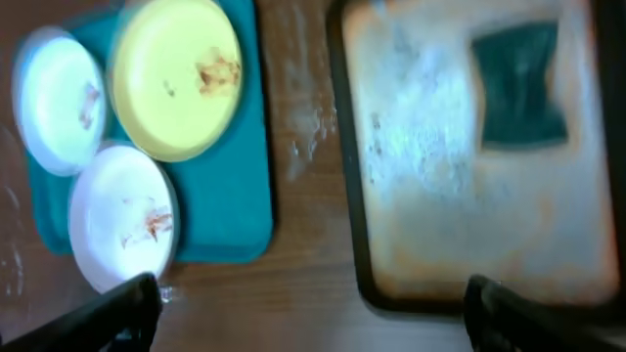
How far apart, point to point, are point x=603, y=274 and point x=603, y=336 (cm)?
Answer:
4 cm
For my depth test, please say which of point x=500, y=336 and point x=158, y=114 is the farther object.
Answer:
point x=158, y=114
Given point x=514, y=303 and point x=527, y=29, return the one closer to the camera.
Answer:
point x=514, y=303
